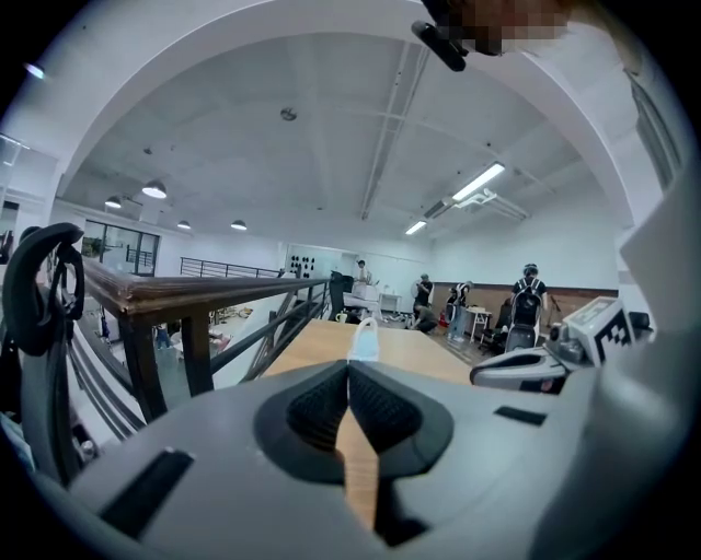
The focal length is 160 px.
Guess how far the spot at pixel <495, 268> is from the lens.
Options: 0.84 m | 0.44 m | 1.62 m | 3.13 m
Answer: 3.13 m
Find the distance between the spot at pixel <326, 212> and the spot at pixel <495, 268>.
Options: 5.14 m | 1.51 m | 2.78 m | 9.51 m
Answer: 5.14 m
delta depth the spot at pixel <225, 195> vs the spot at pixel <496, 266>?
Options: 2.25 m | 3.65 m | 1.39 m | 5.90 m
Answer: 1.39 m
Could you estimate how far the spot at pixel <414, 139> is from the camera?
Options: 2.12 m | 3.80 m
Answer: 2.12 m
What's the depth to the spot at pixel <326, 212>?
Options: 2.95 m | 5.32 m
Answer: 5.32 m
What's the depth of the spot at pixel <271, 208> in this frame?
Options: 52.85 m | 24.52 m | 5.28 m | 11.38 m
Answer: 5.28 m
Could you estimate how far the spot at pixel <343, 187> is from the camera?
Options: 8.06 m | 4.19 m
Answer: 4.19 m
